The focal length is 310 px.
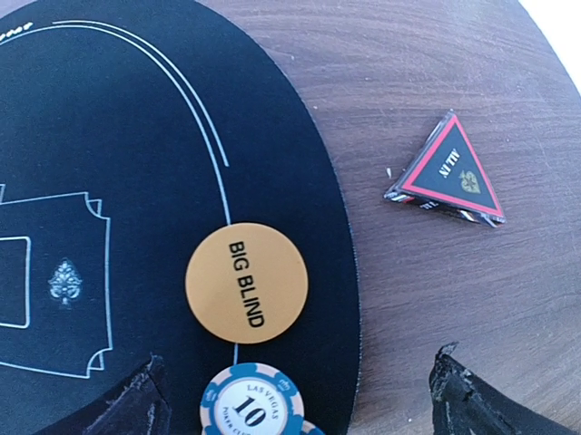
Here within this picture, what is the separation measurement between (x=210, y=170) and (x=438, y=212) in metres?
0.110

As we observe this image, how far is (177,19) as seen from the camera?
0.158 meters

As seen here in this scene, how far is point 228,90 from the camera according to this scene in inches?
5.72

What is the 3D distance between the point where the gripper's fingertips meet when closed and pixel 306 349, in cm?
2.4

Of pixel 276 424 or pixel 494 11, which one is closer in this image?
pixel 276 424

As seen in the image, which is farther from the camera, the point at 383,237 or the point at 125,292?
the point at 383,237

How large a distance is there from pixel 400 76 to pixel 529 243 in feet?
0.409

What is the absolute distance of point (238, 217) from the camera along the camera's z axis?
0.128m

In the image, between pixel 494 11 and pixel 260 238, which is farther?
pixel 494 11

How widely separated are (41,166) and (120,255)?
0.074 m

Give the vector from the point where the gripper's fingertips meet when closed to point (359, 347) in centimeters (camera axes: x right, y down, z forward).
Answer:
(2.5, 0.0, 2.5)

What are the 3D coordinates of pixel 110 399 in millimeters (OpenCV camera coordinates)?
(-49, 49, 62)

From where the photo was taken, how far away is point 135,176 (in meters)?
0.129

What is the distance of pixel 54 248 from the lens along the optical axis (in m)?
0.115

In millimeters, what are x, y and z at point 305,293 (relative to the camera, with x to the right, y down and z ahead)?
(4, 31, 118)

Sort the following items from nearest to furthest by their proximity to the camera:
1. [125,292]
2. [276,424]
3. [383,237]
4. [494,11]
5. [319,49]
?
[276,424], [125,292], [383,237], [319,49], [494,11]

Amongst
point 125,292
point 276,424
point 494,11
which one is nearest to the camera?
point 276,424

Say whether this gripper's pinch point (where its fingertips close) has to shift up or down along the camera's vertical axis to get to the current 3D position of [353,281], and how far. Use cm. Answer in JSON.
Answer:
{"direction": "up", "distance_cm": 2.7}

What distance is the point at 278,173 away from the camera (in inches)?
5.32

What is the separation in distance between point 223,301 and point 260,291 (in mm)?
15

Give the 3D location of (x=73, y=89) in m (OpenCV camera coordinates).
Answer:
(-0.131, -0.074, 0.139)

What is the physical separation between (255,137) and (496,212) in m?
0.125

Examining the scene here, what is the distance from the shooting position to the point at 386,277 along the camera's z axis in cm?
13.0

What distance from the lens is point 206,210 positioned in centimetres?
12.8

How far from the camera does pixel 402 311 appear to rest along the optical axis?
0.126 m

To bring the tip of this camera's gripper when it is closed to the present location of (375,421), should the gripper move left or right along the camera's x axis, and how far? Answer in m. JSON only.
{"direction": "right", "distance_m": 0.034}

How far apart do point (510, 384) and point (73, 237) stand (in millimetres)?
233
